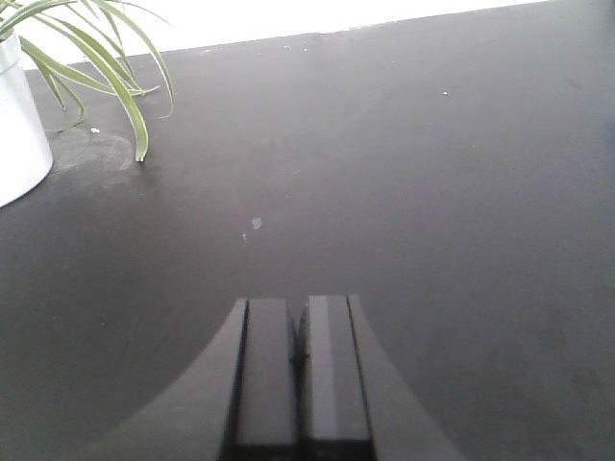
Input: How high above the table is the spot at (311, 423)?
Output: It's 14.7 cm up.
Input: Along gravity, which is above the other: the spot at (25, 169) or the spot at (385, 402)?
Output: The spot at (385, 402) is higher.
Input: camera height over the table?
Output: It's 22.1 cm up.
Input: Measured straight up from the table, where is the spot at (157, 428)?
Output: Its height is 15.7 cm.
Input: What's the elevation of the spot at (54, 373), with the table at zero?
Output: It's 0.0 cm up.
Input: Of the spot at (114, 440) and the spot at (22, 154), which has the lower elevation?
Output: It's the spot at (22, 154).
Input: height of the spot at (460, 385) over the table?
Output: It's 0.0 cm up.
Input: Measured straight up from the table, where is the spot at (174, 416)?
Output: It's 15.5 cm up.
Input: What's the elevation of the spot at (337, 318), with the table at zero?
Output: Its height is 14.0 cm.
